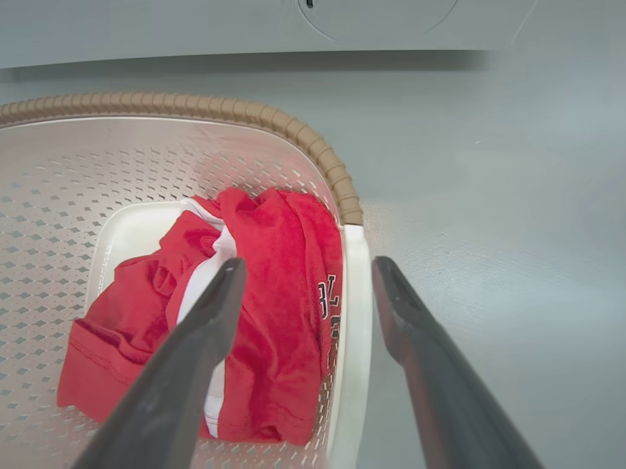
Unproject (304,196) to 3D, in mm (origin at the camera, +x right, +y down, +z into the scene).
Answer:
(-6, -23, 198)

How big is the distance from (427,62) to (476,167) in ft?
0.39

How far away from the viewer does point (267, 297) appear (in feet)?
0.59

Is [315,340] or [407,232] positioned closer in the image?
[315,340]

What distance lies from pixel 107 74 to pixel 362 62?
0.30 meters

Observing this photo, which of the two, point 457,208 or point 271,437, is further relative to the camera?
point 457,208

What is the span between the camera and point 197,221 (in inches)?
9.09

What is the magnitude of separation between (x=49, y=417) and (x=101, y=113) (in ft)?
0.71

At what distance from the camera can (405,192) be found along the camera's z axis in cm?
30.0

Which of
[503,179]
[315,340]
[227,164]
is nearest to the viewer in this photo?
[315,340]

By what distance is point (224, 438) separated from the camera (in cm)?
18.6

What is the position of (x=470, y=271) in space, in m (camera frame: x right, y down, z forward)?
(0.137, 0.032, 0.273)

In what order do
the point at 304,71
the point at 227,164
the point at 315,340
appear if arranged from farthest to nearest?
the point at 304,71 → the point at 227,164 → the point at 315,340

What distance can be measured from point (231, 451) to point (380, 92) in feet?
1.08

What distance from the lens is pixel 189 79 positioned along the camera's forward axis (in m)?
0.37

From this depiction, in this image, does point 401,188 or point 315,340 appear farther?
point 401,188

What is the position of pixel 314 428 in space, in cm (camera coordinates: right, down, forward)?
(0.1, 10.8, 16.9)

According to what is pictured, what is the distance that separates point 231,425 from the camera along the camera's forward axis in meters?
0.18

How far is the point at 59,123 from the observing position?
20.8 cm

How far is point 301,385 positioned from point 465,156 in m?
0.25

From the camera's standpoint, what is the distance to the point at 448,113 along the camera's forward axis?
0.30 meters

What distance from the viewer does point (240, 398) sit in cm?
18.0

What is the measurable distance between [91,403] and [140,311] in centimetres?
7.1
